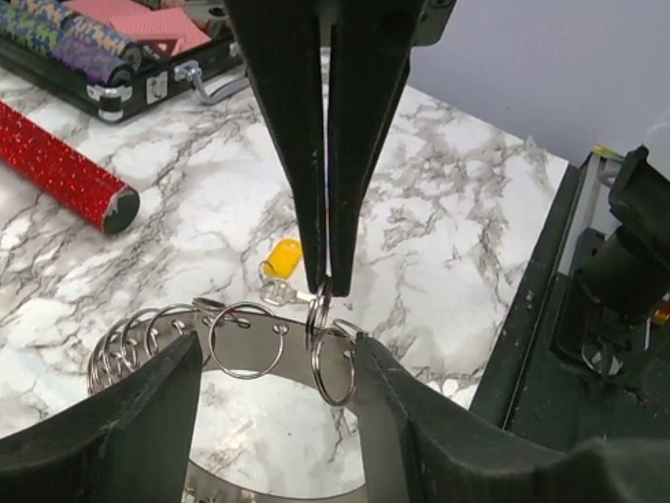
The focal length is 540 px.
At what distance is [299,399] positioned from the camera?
1.089 ft

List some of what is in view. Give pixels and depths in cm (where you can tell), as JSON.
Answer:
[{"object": "yellow-headed key", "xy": [285, 259], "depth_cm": 41.6}, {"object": "keyring", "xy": [254, 377]}]

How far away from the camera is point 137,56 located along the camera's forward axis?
53.2cm

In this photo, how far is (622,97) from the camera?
0.681 m

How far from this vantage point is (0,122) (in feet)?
1.294

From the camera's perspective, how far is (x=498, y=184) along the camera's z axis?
1.968 feet

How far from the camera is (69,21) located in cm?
52.4

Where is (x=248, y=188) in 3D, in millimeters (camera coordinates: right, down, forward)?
(-77, -56, 477)

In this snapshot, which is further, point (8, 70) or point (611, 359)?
point (8, 70)

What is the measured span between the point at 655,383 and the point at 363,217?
0.270 m

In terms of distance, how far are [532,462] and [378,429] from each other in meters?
0.042

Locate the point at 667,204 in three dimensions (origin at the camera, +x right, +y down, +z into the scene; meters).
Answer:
(0.229, -0.032, 0.385)

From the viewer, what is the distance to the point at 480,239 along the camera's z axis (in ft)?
1.686

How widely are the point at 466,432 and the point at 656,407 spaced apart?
1.330ft

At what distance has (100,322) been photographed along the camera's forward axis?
0.332m

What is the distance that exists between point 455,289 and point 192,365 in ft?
1.148

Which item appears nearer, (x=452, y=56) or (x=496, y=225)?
(x=496, y=225)

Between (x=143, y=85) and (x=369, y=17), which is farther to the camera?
(x=143, y=85)
